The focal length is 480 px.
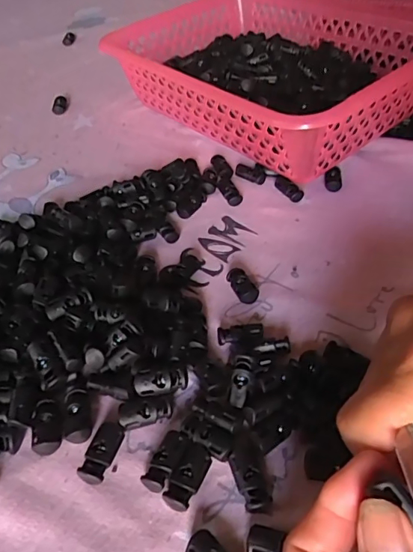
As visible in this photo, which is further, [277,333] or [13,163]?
[13,163]

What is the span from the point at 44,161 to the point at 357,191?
0.286m

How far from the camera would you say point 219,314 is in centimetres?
30.8

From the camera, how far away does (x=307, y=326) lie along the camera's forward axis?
0.297 metres

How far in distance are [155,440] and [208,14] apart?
480mm

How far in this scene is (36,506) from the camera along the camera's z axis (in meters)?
0.230

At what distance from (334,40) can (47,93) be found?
0.328 metres

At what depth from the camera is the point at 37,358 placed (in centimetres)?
26.4

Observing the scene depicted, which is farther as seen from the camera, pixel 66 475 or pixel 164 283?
pixel 164 283

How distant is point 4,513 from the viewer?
0.750ft

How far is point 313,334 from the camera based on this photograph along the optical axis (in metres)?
0.294

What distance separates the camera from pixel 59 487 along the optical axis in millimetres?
236

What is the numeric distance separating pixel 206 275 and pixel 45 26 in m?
0.587

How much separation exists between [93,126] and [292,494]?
1.315 ft

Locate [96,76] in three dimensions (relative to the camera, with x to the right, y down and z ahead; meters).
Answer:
(-0.133, -0.242, 0.571)

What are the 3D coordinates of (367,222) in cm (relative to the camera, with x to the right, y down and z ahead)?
(12.8, -4.3, 37.2)

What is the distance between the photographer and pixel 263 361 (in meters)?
0.270

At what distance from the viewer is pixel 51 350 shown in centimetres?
26.7

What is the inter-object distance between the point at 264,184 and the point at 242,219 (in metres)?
0.050

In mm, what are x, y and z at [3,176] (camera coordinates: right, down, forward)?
(-181, -90, 429)

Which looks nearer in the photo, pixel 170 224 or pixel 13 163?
pixel 170 224

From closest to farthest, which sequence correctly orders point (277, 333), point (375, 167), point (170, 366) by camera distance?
point (170, 366), point (277, 333), point (375, 167)

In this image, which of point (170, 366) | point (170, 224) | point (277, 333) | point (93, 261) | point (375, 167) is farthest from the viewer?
point (375, 167)
